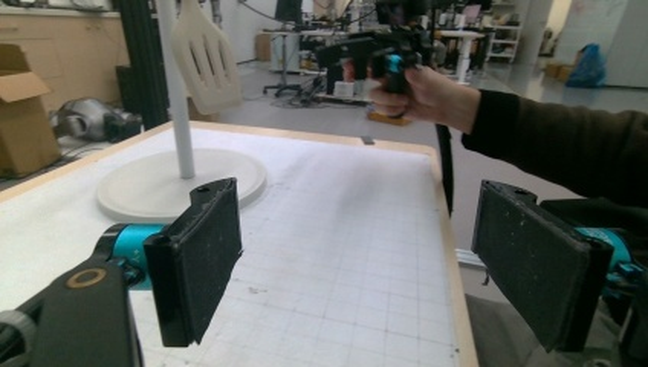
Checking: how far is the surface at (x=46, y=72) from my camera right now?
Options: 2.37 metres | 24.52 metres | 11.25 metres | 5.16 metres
2.37 metres
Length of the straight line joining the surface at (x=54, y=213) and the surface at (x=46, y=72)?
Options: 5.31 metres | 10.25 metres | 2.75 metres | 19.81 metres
2.75 metres
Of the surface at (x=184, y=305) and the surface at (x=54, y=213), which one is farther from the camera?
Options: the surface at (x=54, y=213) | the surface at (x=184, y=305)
the surface at (x=54, y=213)
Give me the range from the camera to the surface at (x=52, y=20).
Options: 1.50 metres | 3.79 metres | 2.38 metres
2.38 metres
